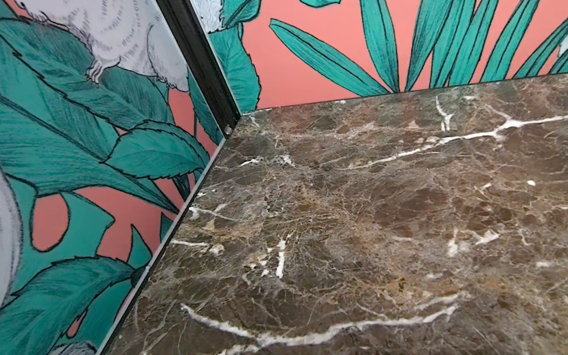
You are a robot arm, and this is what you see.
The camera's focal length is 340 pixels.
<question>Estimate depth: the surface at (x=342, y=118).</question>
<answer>About 44 centimetres.</answer>
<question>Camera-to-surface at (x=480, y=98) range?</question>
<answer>Around 37 centimetres.</answer>
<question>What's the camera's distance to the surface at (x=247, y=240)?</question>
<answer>Close to 34 centimetres.</answer>
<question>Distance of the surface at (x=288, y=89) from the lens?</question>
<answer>The camera is 53 centimetres from the surface at (x=288, y=89).</answer>
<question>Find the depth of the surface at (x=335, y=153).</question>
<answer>Close to 39 centimetres.</answer>
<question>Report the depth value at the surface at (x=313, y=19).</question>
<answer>It's roughly 45 centimetres from the lens.</answer>
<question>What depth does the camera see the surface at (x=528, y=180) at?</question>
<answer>Roughly 27 centimetres from the viewpoint.</answer>
